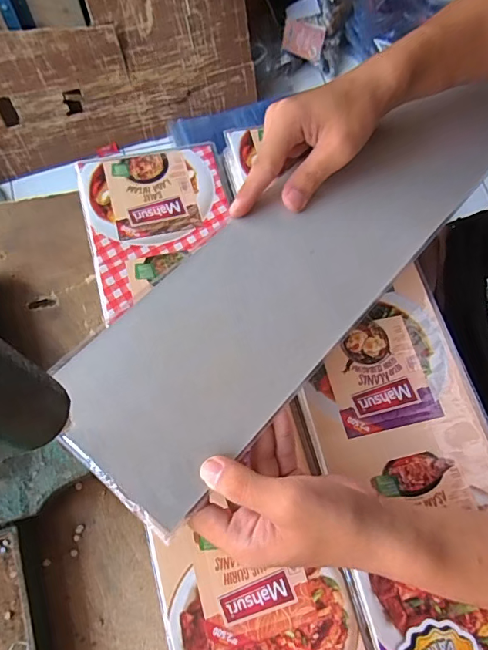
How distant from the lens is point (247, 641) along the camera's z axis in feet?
0.95

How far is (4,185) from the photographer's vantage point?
130.8 centimetres

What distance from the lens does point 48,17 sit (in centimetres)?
115.7

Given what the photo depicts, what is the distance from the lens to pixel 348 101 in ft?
1.21

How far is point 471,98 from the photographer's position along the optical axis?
19.00 inches

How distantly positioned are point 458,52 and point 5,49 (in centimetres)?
112.5

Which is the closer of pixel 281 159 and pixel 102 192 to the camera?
pixel 281 159

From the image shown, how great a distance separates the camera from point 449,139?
1.505 feet

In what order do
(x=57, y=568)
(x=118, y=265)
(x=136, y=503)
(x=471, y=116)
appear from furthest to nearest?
(x=471, y=116) > (x=118, y=265) > (x=57, y=568) > (x=136, y=503)

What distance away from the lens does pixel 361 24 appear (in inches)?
60.10

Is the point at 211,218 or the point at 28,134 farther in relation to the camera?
the point at 28,134

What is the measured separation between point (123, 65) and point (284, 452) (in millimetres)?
1256

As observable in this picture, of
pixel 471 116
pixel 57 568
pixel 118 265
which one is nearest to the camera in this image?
pixel 57 568

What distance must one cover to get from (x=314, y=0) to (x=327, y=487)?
1635mm

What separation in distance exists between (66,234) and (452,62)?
36.6 centimetres

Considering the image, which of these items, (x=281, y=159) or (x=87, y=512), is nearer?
(x=87, y=512)

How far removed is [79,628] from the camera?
297mm

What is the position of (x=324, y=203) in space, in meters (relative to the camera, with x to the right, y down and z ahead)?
(0.066, -0.097, 0.389)

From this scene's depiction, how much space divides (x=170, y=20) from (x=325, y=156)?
1.11 meters

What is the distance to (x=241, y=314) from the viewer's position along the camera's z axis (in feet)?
1.09

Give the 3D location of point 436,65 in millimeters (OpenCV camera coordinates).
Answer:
(159, -211, 399)

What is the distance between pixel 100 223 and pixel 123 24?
1029 mm

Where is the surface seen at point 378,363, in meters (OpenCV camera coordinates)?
(0.107, 0.033, 0.364)
